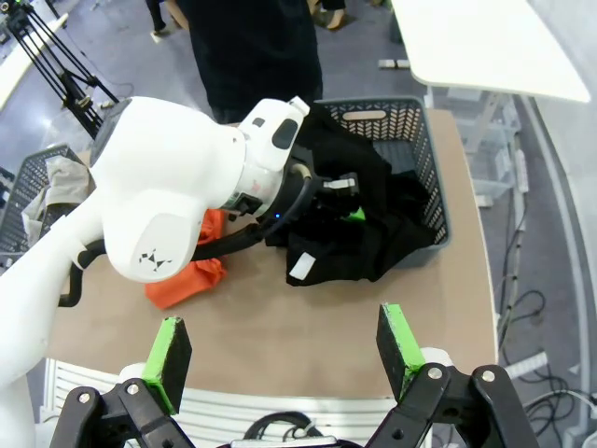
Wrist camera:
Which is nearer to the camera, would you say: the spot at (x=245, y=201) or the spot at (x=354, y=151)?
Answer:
The spot at (x=245, y=201).
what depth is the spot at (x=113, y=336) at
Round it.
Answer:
62 cm.
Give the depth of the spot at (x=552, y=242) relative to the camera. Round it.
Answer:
138 cm.
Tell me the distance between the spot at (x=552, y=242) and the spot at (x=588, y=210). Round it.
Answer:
27 cm.
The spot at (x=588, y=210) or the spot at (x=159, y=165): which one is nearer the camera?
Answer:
The spot at (x=159, y=165).
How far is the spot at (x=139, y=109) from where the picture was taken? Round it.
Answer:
25 cm.
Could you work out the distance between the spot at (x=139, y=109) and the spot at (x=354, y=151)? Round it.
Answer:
30 cm.
